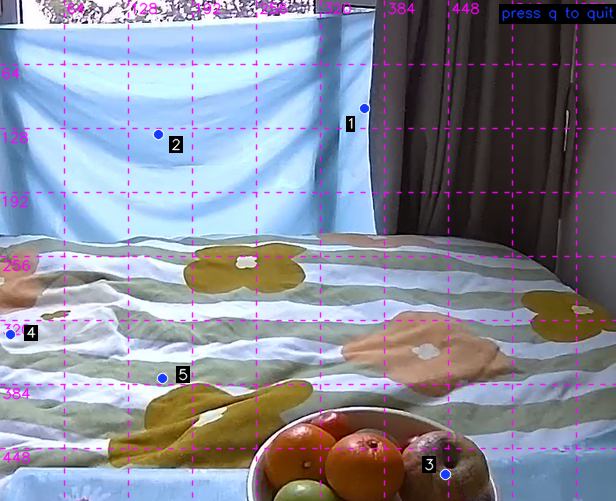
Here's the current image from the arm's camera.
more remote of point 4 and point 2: point 2
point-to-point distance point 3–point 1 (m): 1.4
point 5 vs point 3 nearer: point 3
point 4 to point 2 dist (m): 0.8
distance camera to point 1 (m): 1.7
